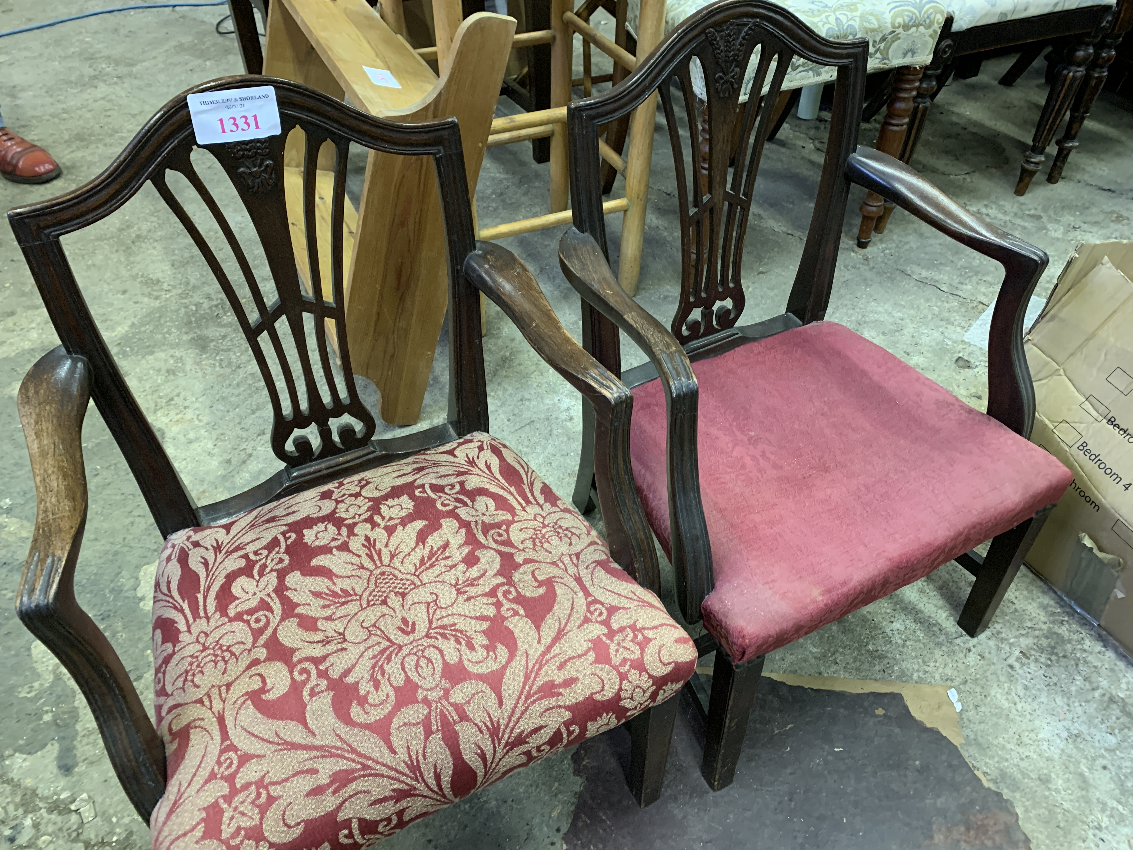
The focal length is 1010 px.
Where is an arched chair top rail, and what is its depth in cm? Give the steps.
Position in the image: (181, 129)
Endpoints: (8, 214), (453, 119)
Apparent size = √((453 − 8)² + (214 − 119)²) = 455 px
Physical size ≈ 43.6 cm
Depth = focal length × physical size ÷ apparent size = 1010 × 43.6 ÷ 455 = 96.8 cm
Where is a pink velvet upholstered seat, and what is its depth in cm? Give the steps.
Position in the image: (832, 478)
Endpoints: (641, 495), (1059, 465)
Apparent size = √((1059 − 641)² + (495 − 465)²) = 419 px
Physical size ≈ 48.6 cm
Depth = focal length × physical size ÷ apparent size = 1010 × 48.6 ÷ 419 = 117.2 cm
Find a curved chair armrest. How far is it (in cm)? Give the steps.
Position in the image: (57, 574)
Endpoints: (33, 366), (145, 818)
Apparent size = √((145 − 33)² + (818 − 366)²) = 466 px
Physical size ≈ 40.5 cm
Depth = focal length × physical size ÷ apparent size = 1010 × 40.5 ÷ 466 = 87.8 cm
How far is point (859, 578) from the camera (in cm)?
107.3
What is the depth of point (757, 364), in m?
1.320
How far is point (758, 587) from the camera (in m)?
1.057
